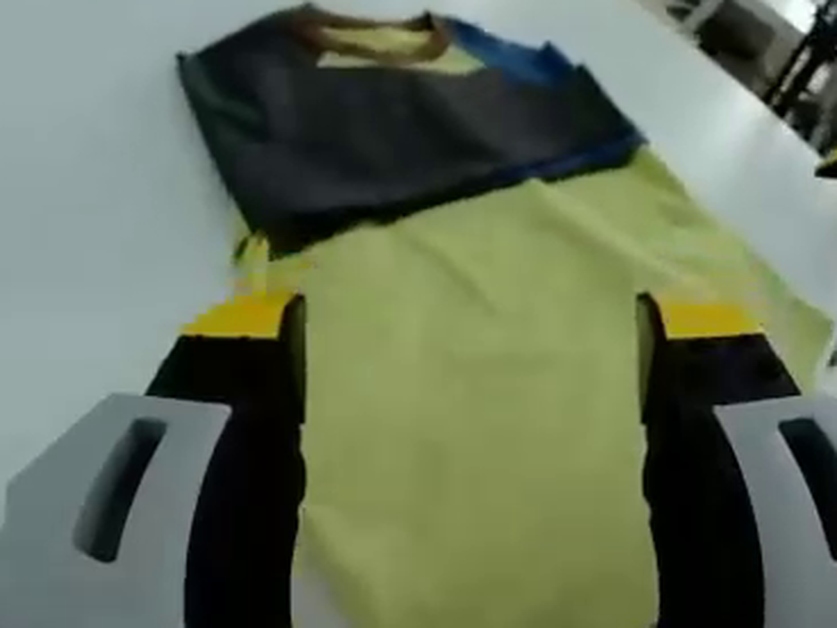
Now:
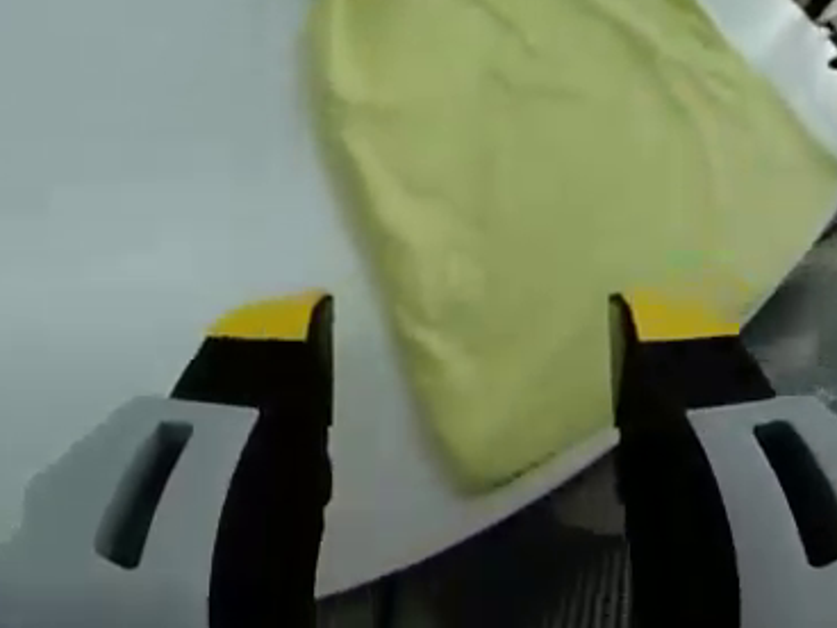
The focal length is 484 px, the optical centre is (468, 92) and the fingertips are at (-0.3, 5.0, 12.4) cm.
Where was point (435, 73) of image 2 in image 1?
[375, 373]
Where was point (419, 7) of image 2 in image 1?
[355, 269]
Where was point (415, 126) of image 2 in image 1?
[356, 448]
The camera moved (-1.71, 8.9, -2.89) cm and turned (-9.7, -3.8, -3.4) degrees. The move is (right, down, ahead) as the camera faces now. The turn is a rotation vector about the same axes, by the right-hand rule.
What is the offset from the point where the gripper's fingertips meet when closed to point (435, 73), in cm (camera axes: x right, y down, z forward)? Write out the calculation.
In image 1: (375, 373)
Lens distortion: too large to triangulate
Depth by eye ~ 21.7 cm
Right of the camera = (x - centre x) * depth / focal length = (435 - 468) * 21.7 / 484 = -1.5 cm
Down from the camera = (y - centre y) * depth / focal length = (73 - 92) * 21.7 / 484 = -0.9 cm
Offset = (right, down, depth) - fingertips = (-1.5, -0.9, 21.7) - (-0.3, 5.0, 12.4) = (-1.2, -5.9, 9.3) cm
Would closing now pinch that exact spot? no
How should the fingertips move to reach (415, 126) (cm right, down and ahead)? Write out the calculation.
In image 1: (356, 448)
Lens distortion: too large to triangulate
Depth by eye ~ 19.2 cm
Right of the camera = (x - centre x) * depth / focal length = (415 - 468) * 19.2 / 484 = -2.1 cm
Down from the camera = (y - centre y) * depth / focal length = (126 - 92) * 19.2 / 484 = 1.3 cm
Offset = (right, down, depth) - fingertips = (-2.1, 1.3, 19.2) - (-0.3, 5.0, 12.4) = (-1.8, -3.7, 6.8) cm
Would closing now pinch that exact spot? no
